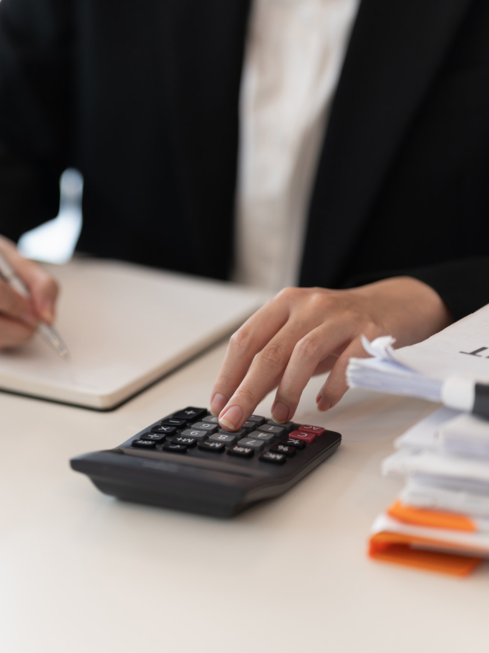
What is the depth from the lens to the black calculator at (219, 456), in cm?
131.7
